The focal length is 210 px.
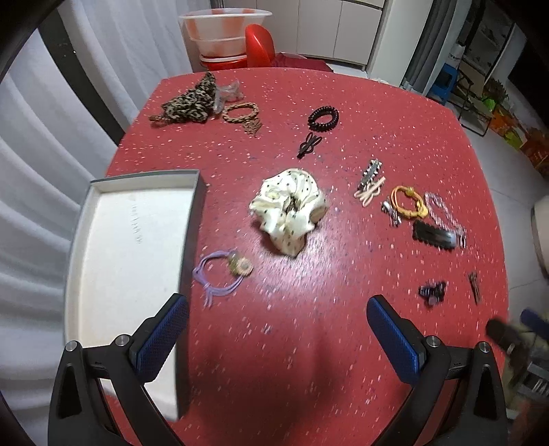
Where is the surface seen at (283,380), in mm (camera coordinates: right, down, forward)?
(8, 156, 190)

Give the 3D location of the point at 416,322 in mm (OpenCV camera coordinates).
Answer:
(173, 108, 205)

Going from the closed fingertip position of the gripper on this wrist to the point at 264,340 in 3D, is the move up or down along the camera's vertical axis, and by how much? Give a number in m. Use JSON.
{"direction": "down", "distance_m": 0.076}

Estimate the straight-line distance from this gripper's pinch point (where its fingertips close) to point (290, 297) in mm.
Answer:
95

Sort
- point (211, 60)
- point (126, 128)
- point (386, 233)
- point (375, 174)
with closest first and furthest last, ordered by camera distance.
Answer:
1. point (386, 233)
2. point (375, 174)
3. point (126, 128)
4. point (211, 60)

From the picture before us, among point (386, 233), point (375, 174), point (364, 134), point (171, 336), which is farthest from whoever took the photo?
point (364, 134)

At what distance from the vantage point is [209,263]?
23.0 cm

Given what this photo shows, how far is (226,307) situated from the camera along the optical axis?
0.215 m

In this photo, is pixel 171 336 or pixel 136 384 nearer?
pixel 136 384

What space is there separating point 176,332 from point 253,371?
0.142m

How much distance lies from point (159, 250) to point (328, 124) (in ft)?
0.965

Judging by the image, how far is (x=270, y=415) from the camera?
0.175 m

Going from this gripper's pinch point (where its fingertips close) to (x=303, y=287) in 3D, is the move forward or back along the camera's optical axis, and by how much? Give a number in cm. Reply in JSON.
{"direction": "forward", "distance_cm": 9.1}

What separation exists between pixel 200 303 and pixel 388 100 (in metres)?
0.490

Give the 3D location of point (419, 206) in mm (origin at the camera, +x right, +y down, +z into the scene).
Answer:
(200, -40, 246)

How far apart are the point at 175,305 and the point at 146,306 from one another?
0.161 meters

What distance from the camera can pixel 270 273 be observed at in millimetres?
227

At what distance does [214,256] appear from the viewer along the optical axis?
0.754ft

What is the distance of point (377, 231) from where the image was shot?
24.1cm

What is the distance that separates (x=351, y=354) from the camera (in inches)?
7.77

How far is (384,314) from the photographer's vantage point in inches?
3.49

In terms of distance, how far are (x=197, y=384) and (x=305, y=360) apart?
12.6 cm

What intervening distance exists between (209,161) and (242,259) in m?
0.149

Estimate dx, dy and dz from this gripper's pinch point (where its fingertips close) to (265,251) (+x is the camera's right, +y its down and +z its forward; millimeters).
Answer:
(-12, -17, 104)

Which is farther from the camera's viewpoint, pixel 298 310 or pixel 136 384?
pixel 298 310

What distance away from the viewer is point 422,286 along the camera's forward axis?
218 millimetres

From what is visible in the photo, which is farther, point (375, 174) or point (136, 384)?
point (375, 174)
